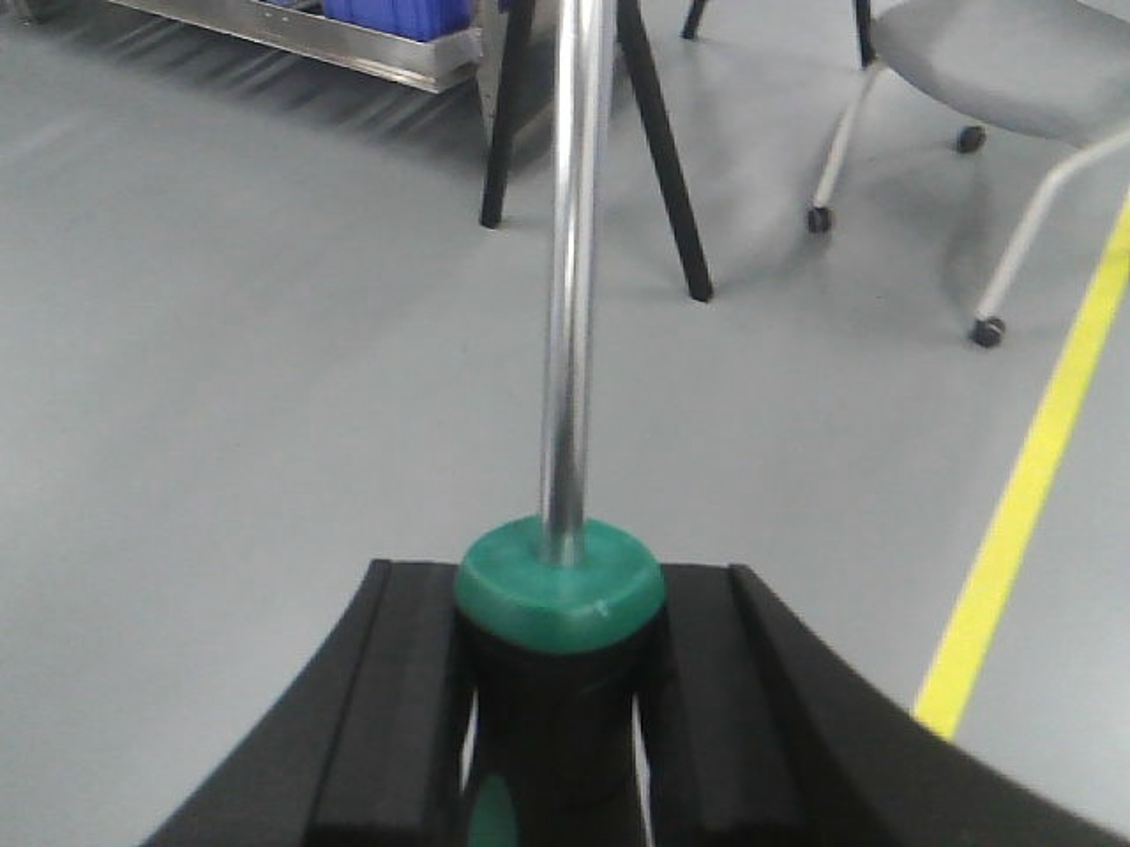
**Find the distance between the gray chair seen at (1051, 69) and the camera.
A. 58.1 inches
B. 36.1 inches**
A. 58.1 inches

